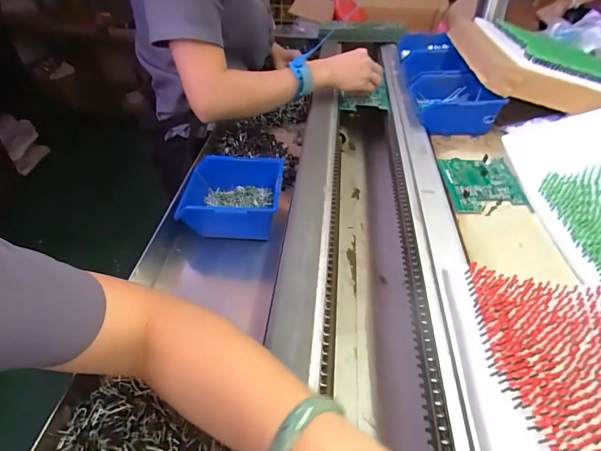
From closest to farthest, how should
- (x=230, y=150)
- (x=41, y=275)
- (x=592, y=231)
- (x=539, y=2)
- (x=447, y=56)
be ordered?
(x=41, y=275) → (x=592, y=231) → (x=230, y=150) → (x=447, y=56) → (x=539, y=2)

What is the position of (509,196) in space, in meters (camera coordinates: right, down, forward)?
(0.275, -0.038, 0.509)

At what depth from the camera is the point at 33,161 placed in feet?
4.699

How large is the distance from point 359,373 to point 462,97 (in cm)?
50.7

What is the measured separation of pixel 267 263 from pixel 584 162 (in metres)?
0.426

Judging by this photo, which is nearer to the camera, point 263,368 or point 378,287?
point 263,368

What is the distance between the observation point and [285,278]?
36.2 centimetres

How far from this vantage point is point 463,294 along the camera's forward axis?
359mm

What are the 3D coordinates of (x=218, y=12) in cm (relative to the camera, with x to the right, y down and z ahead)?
(-12.3, -31.6, 53.8)

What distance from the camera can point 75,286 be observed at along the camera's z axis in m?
0.241

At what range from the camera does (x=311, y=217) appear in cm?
43.9

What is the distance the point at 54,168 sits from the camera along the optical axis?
1.583m

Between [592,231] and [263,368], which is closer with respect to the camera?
[263,368]

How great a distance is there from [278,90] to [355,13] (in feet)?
2.395

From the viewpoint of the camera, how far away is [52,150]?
157.1cm

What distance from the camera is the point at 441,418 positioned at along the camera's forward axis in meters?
0.298

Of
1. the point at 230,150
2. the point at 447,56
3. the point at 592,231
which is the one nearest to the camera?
the point at 592,231

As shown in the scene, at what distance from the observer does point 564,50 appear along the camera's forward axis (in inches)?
31.07

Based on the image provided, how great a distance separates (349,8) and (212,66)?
794 mm

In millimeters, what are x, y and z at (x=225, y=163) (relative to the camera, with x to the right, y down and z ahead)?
(-108, -87, 514)

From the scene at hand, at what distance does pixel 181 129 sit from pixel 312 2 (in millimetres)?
652

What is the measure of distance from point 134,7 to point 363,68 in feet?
1.281

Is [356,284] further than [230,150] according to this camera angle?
No
